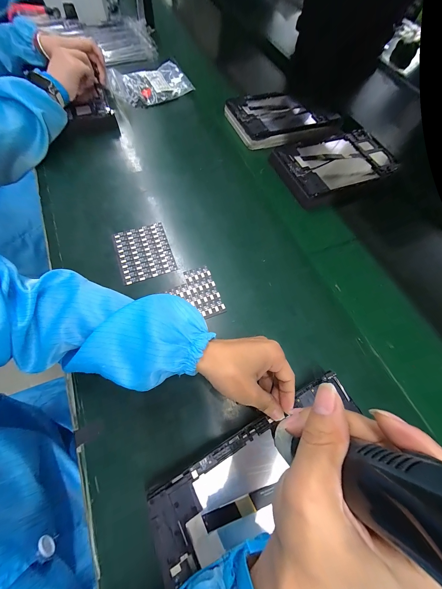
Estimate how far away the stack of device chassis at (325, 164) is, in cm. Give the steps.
Opposite edges: (281, 181), (392, 155)
Real size ≈ 24.2 cm
Size in the image = √((392 − 281)² + (181 − 155)²) = 114 px
Focal length ≈ 220 px
Distance = focal length × real size ÷ size in the image = 220 × 24.2 ÷ 114 = 46.7 cm
